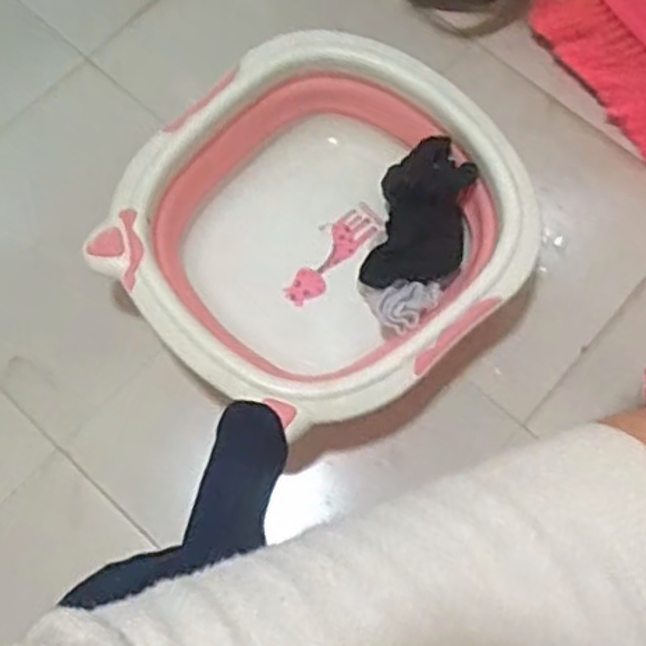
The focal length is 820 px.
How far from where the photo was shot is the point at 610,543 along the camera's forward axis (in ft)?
0.683

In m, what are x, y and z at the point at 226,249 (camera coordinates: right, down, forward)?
(-0.093, -0.071, 0.790)

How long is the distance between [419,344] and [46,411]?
0.354 m

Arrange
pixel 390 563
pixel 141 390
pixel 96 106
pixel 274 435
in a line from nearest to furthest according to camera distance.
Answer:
pixel 390 563
pixel 274 435
pixel 141 390
pixel 96 106

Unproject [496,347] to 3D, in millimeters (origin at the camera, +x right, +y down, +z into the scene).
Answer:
(165, 23, 776)

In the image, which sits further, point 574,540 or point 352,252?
point 352,252

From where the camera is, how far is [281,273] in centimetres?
79.6

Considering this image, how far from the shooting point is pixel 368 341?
0.782 meters

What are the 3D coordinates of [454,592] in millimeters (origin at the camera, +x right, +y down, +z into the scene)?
(31, 64, 196)

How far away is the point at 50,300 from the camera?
804mm

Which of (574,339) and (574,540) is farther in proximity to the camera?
(574,339)

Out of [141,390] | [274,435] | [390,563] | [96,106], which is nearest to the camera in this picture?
[390,563]

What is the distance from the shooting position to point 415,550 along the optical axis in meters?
0.206

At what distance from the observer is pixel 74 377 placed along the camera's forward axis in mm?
778

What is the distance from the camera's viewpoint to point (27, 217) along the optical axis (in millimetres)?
832

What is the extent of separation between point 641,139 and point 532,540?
0.699 meters

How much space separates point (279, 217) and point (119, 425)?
0.247 meters

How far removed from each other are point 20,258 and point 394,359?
0.398 m

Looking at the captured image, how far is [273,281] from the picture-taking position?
0.792 m

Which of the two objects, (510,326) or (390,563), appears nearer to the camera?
(390,563)

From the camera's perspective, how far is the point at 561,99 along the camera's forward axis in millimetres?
841

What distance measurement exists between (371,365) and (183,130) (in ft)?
0.900

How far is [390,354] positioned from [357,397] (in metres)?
0.049
